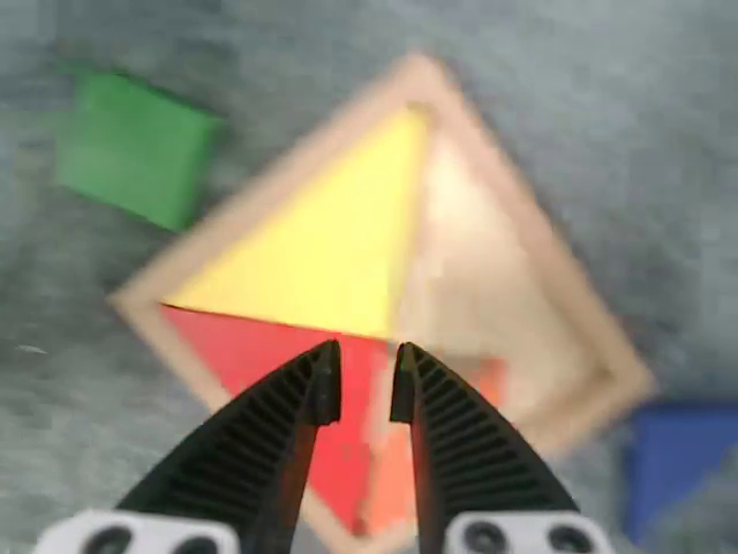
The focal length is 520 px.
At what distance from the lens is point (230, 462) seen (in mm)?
88

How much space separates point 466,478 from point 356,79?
0.116 m

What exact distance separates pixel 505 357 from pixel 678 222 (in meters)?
0.068

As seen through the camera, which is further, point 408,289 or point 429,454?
point 408,289

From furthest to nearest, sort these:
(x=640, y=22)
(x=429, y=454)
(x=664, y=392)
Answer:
(x=664, y=392) > (x=640, y=22) > (x=429, y=454)

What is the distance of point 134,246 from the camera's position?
6.43 inches

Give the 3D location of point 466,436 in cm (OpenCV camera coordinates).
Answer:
(1.6, 2.9, 9.6)

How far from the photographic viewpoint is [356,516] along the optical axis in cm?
17.8

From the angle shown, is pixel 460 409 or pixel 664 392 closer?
pixel 460 409

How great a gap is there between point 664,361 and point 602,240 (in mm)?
47

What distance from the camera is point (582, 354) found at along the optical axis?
0.170 m

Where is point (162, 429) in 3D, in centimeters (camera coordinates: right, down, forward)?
(-7.4, 5.2, 17.7)

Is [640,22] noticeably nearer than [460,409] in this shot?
No

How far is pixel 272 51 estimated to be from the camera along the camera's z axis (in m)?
0.152

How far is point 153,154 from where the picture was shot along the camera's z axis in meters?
0.151

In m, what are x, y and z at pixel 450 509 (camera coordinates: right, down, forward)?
(0.011, 0.036, 0.080)

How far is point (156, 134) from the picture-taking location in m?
0.150

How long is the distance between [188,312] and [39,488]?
3.54 inches

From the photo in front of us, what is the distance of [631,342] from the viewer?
0.172m

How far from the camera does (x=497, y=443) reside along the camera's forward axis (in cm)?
9.5

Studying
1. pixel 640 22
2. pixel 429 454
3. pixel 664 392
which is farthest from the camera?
pixel 664 392

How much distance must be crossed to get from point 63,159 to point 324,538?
14.9 cm

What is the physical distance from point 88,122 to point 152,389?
3.37 inches
